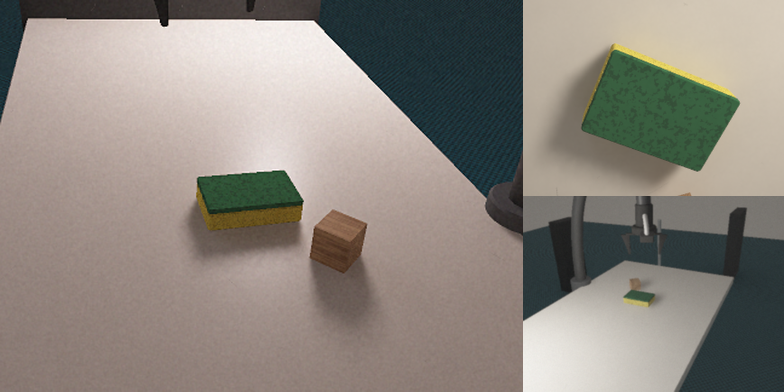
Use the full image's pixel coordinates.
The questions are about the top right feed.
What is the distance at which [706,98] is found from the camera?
0.268 meters

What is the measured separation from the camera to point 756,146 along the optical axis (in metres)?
0.321

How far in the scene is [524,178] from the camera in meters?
0.305

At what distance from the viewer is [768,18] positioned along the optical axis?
28.0 centimetres

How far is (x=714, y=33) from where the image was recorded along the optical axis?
0.279m

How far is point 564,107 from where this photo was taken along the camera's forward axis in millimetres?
285

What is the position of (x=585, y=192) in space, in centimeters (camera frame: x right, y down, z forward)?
(-6.4, 8.9, 31.8)

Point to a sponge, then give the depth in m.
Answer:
(658, 108), 0.266 m

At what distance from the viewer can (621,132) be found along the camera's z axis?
0.269 m

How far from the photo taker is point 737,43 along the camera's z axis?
0.284 metres

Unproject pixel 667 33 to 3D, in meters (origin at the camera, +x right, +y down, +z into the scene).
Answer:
(0.010, -0.050, 0.274)
